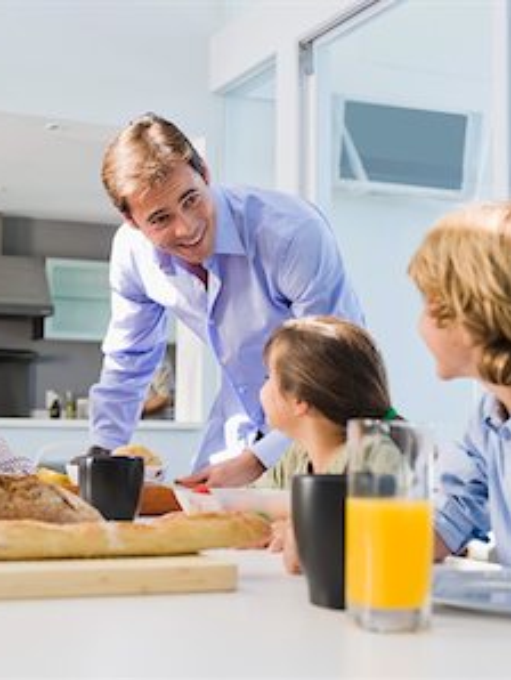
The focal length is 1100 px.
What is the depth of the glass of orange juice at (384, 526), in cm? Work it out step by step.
Endpoints: (389, 421), (389, 631)
Physical span ≈ 15.2 cm
Span in the image = 631 - 421 = 210 px
Distance = focal length × physical span / span in the image = 1100 × 15.2 / 210 = 79.6 cm
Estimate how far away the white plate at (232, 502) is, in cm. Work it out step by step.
Endpoints: (175, 495), (290, 505)
Physical span ≈ 15.0 cm
Span in the image = √((290 - 175)² + (505 - 495)²) = 115 px
Distance = focal length × physical span / span in the image = 1100 × 15.0 / 115 = 143.5 cm
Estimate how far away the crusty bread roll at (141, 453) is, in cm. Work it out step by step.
Endpoints: (116, 449), (161, 466)
Physical span ≈ 9.1 cm
Span in the image = √((161 - 116)² + (466 - 449)²) = 48 px
Distance = focal length × physical span / span in the image = 1100 × 9.1 / 48 = 208.5 cm
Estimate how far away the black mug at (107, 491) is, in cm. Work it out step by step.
Endpoints: (111, 454), (111, 521)
Physical span ≈ 9.3 cm
Span in the image = 521 - 454 = 67 px
Distance = focal length × physical span / span in the image = 1100 × 9.3 / 67 = 152.7 cm
